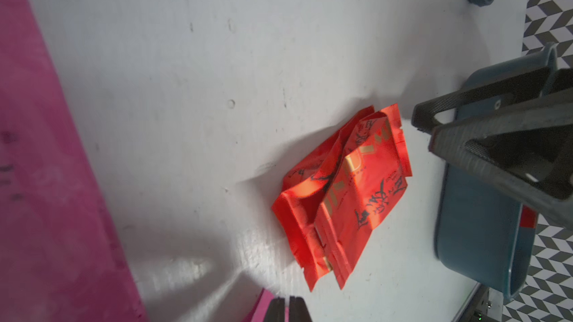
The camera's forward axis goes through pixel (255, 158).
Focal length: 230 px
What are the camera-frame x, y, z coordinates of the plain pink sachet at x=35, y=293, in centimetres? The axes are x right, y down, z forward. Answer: [-6.8, 3.5, 6.7]
